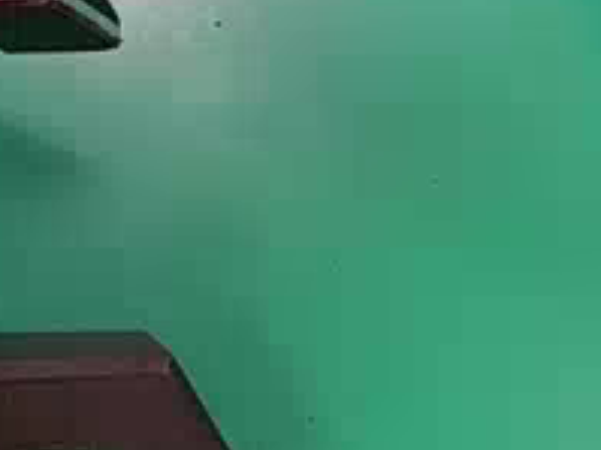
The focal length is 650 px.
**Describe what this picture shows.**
A blurry, mostly empty green surface with a few tiny dark specks is seen between two dark reddish-brown parts at the left edge, probably the gripper's fingers.

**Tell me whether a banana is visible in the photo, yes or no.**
No, there isn't one.

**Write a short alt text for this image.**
Wrist-camera view of a plain green surface with dark gripper parts at the left.

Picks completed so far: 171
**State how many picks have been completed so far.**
171 picks

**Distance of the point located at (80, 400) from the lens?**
14.3 cm

